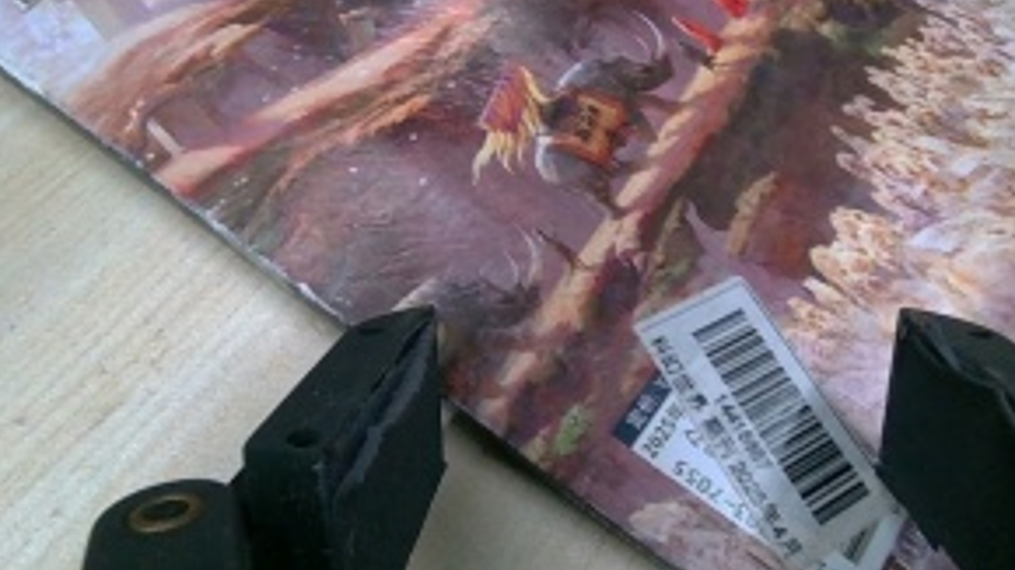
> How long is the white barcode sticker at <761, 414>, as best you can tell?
40 mm.
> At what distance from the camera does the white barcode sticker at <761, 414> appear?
108 mm.
